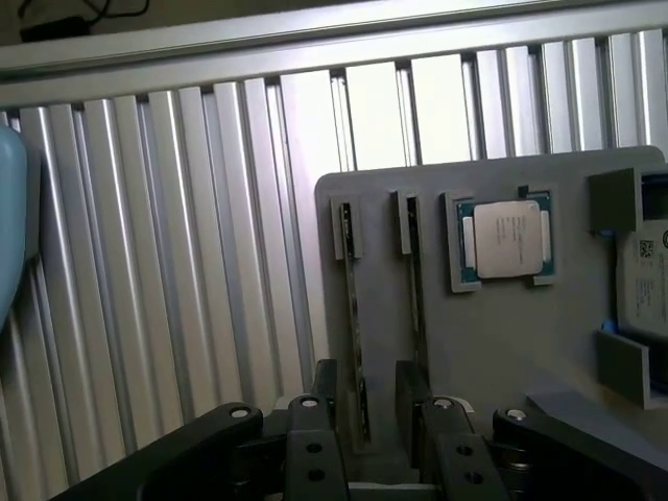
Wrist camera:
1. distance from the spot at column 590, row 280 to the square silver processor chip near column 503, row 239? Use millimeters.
about 65 mm
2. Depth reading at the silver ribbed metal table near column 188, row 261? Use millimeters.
about 257 mm
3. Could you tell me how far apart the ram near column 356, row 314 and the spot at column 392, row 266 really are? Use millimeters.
about 36 mm
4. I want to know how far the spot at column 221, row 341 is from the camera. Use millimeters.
about 258 mm
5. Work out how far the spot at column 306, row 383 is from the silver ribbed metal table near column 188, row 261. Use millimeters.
about 106 mm
